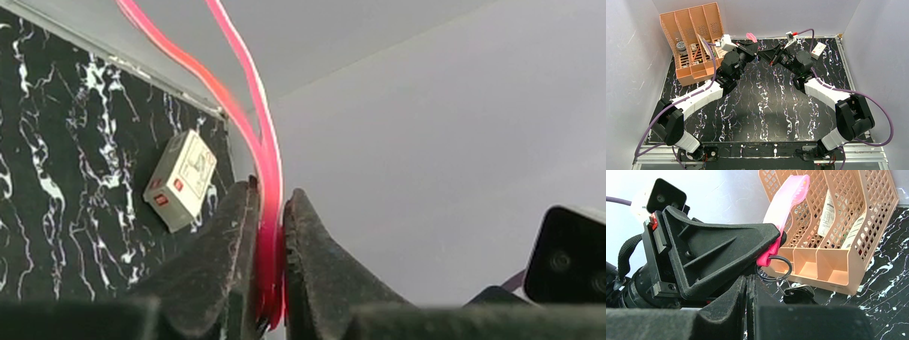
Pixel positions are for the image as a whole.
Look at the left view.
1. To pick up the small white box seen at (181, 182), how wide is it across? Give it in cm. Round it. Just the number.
6
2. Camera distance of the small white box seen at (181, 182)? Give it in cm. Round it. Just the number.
63
